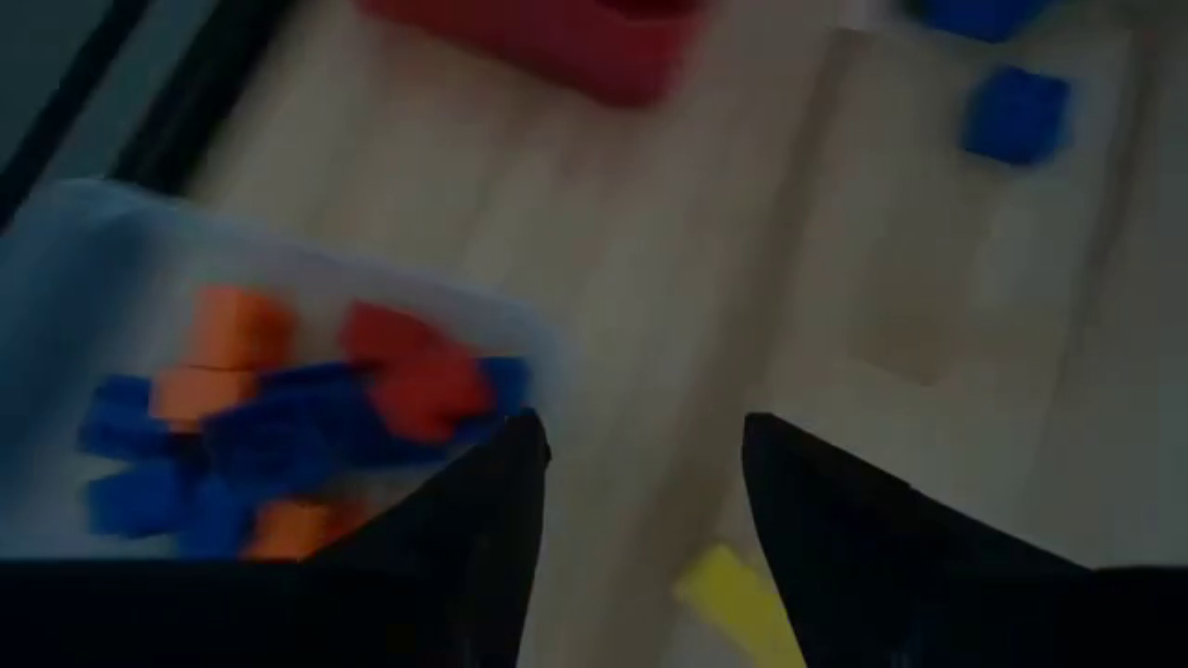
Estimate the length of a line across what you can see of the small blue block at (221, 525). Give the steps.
Real span ≈ 2.2 cm
Opposite edges: (190, 513), (247, 536)
Apparent span = √((247 - 190)² + (536 - 513)²) = 61 px
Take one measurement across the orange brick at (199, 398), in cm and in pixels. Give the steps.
Real span ≈ 3.5 cm
Opposite edges: (154, 398), (247, 398)
Apparent span = 247 - 154 = 93 px
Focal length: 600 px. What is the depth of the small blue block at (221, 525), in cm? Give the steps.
Distance from the camera = focal length × real span / apparent span = 600 × 2.2 / 61 = 21.6 cm
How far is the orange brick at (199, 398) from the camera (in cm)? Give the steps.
Distance from the camera = focal length × real span / apparent span = 600 × 3.5 / 93 = 22.6 cm
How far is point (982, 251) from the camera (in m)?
0.259
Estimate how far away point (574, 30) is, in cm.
23.5
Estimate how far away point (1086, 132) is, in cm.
26.9
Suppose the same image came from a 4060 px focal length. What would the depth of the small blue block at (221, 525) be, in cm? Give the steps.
Distance from the camera = focal length × real span / apparent span = 4060 × 2.2 / 61 = 146.4 cm
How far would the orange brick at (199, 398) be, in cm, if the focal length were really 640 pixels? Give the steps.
Distance from the camera = focal length × real span / apparent span = 640 × 3.5 / 93 = 24.1 cm
